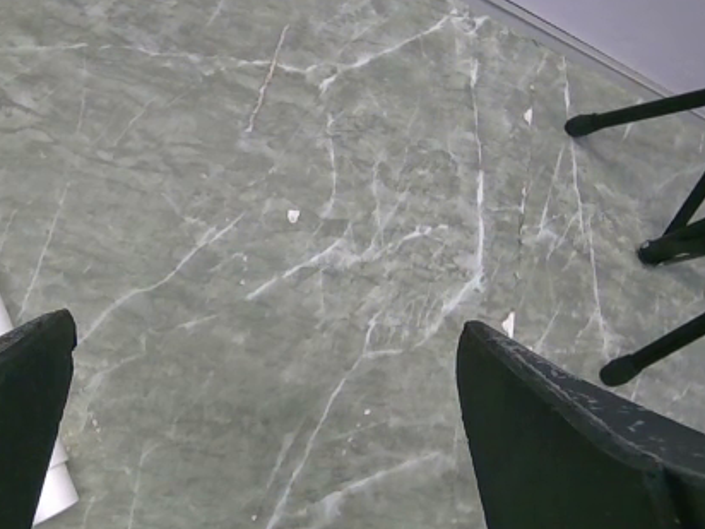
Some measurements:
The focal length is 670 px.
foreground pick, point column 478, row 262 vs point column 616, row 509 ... point column 616, row 509
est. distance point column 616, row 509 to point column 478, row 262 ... 43 cm
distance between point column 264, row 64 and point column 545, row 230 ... 25 cm
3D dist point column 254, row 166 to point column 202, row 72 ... 8 cm
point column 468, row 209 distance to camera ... 52 cm
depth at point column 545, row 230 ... 55 cm
